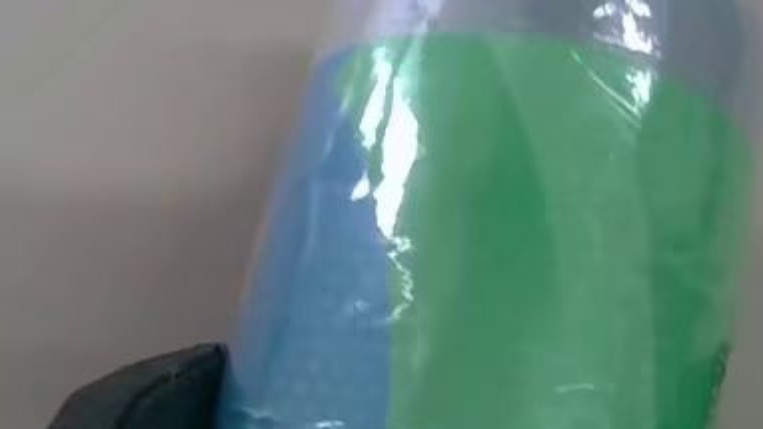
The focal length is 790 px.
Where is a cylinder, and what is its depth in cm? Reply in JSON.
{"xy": [498, 420], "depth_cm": 7.0}
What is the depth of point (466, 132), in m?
0.077
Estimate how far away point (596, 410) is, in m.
0.071
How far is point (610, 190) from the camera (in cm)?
7.6
